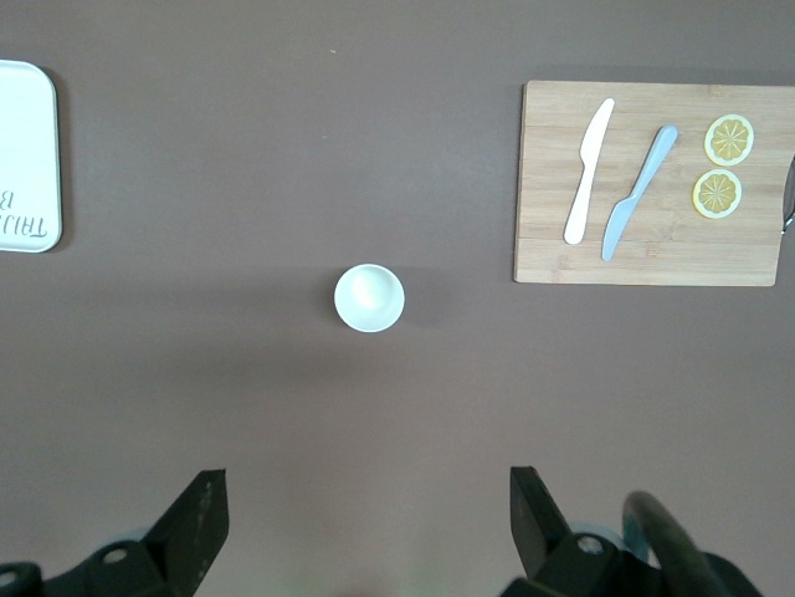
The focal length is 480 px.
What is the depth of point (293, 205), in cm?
59.3
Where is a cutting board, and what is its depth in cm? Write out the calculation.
Location: (672, 245)
Endpoints: (652, 284), (657, 84)
Size in pixels = sqrt((657 - 652)^2 + (284 - 84)^2) = 200 px
Physical size ≈ 24.1 cm
Distance from the camera = focal length * physical size / size in pixels = 480 * 24.1 / 200 = 57.8 cm
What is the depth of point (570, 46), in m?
0.567
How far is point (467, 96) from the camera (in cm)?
57.5
